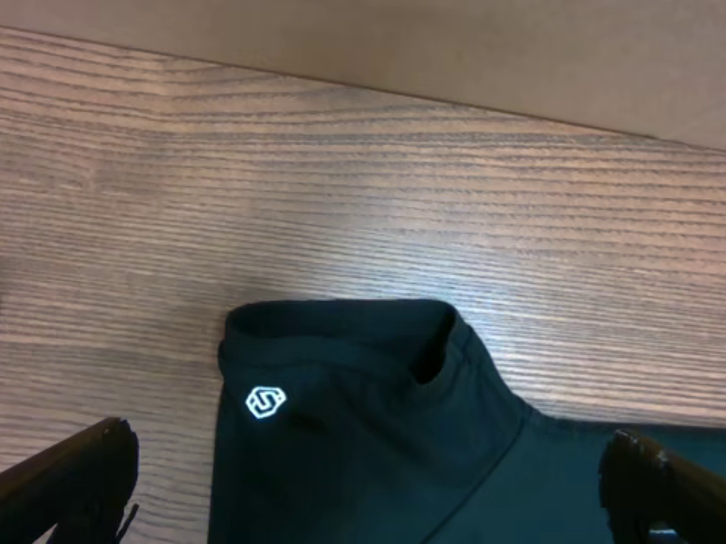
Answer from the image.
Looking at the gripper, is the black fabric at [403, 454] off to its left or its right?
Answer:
Going by the photo, right.
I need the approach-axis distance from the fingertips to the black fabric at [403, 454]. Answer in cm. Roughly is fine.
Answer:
Close to 11 cm.
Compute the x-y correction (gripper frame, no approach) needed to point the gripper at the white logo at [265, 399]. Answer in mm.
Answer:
In the gripper's own frame, pointing the fingers straight at the white logo at [265, 399] calls for a shift of 54 mm to the left and 94 mm down.
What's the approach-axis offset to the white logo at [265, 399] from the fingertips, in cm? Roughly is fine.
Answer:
About 12 cm, forward only.
